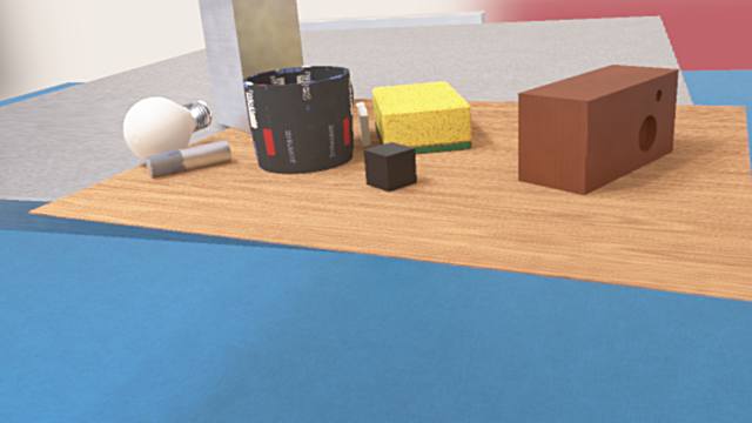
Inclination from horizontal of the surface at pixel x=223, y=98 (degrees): 90 degrees
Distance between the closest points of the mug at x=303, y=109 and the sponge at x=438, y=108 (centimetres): 1.9cm
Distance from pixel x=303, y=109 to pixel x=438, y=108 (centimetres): 10.8cm
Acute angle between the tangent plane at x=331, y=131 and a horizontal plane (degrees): 87 degrees
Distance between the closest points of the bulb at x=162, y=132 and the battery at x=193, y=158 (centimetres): 1.2cm
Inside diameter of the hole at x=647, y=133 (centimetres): 2.6cm
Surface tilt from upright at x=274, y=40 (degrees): 0 degrees
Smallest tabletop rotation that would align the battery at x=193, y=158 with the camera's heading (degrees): 62 degrees
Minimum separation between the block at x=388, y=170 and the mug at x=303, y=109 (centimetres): 5.0cm
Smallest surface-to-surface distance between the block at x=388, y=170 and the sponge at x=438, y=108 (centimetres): 4.9cm
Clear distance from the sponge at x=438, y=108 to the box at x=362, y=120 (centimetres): 0.9cm
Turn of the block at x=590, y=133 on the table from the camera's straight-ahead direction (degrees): 49 degrees
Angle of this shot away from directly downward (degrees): 70 degrees
